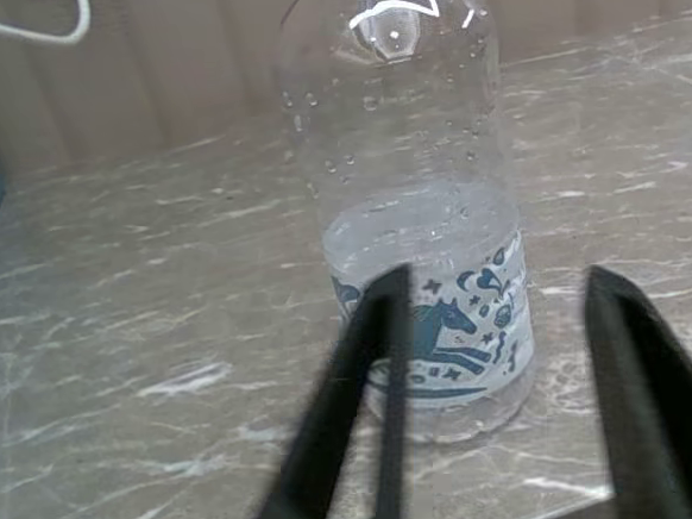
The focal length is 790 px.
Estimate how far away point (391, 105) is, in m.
0.22
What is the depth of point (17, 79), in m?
0.58
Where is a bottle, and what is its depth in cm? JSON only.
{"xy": [388, 30], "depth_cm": 21.1}
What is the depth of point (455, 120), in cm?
22.9
